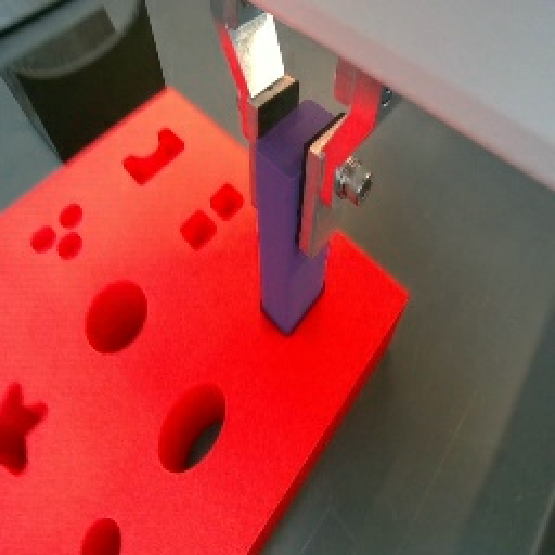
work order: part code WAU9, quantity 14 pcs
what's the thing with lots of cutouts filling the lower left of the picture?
a red board with shaped holes
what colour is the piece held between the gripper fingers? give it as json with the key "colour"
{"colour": "purple"}
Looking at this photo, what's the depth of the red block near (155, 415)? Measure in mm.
The camera is 168 millimetres from the red block near (155, 415).
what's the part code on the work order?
WAU9
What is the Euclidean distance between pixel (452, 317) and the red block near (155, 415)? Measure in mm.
About 202 millimetres.
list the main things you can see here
gripper, held block, board with holes, grey table
